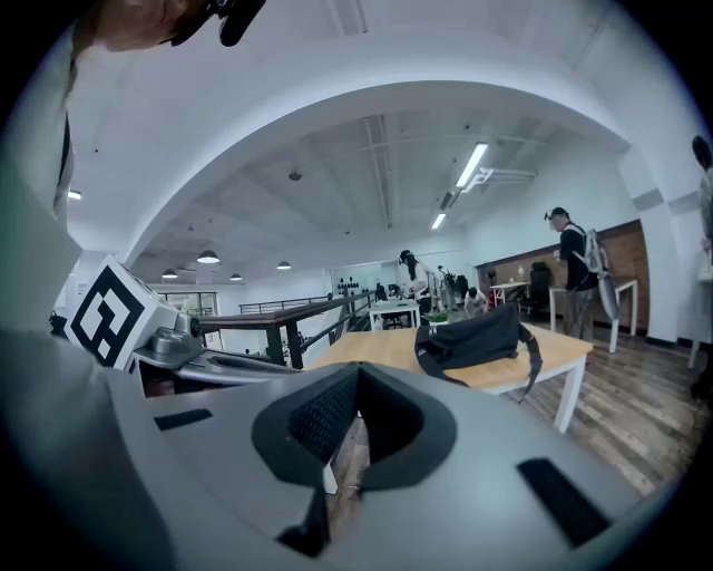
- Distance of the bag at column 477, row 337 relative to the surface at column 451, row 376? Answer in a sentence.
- That's roughly 0.2 metres.
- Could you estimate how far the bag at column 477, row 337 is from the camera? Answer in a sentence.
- The depth is 0.5 metres.
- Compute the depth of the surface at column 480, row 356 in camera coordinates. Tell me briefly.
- Roughly 0.5 metres from the viewpoint.
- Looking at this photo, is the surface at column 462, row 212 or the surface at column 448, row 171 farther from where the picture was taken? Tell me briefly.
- the surface at column 462, row 212
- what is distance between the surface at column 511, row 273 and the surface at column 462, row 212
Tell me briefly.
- ~2.4 metres
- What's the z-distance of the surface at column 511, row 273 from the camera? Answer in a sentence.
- The camera is 3.3 metres from the surface at column 511, row 273.
